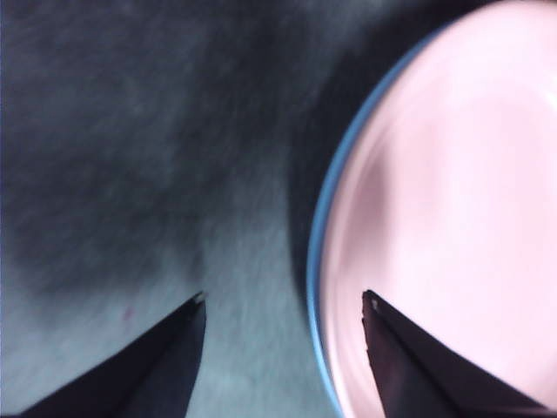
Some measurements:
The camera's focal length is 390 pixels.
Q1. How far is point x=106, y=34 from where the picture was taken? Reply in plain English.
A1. Measured from the camera, point x=106, y=34 is 12.2 centimetres away.

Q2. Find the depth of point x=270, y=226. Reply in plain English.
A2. The range from the camera to point x=270, y=226 is 14.9 centimetres.

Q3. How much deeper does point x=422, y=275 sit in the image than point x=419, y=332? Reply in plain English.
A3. Measured from the camera, point x=422, y=275 sits behind point x=419, y=332 by 7.7 centimetres.

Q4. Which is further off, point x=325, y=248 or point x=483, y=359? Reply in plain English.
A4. Between point x=483, y=359 and point x=325, y=248, the one that lies farther from the camera is point x=483, y=359.

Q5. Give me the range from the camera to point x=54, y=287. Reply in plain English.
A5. The distance between the lens and point x=54, y=287 is 12.3 centimetres.

